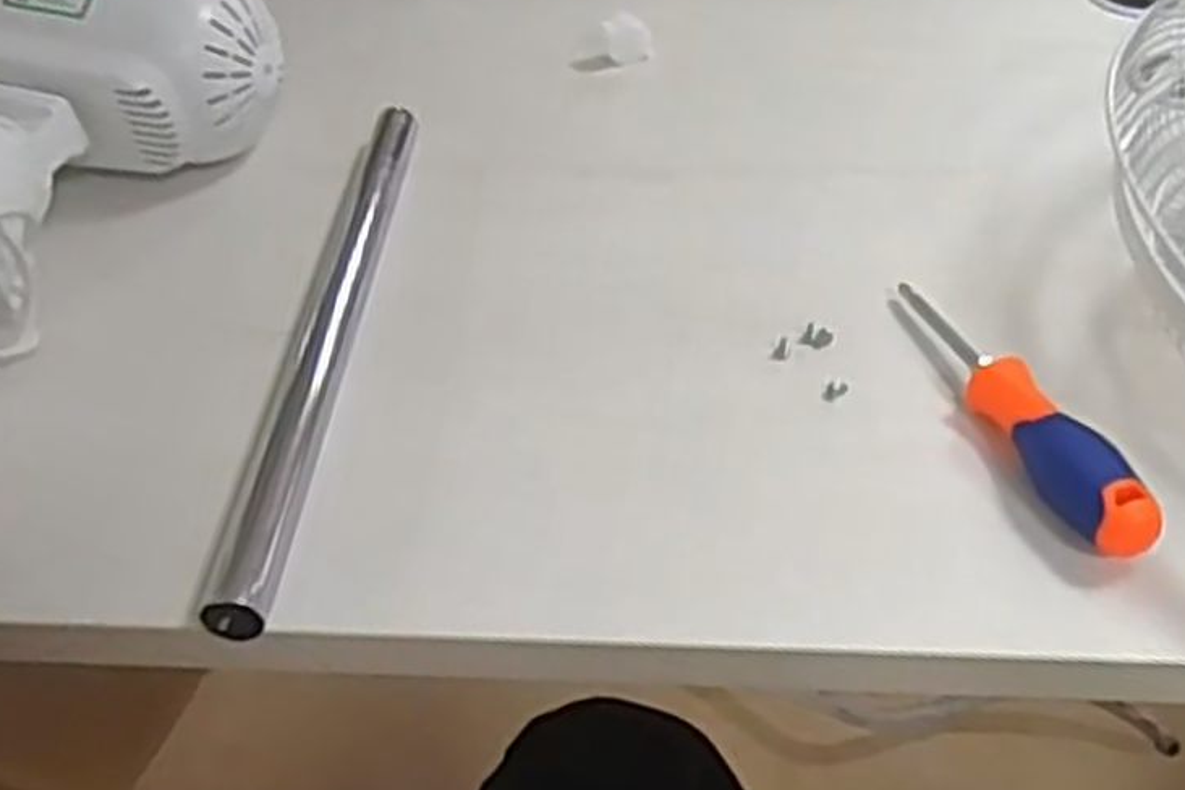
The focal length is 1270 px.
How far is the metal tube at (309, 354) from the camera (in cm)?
60.1
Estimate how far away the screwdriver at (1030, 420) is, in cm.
54.4
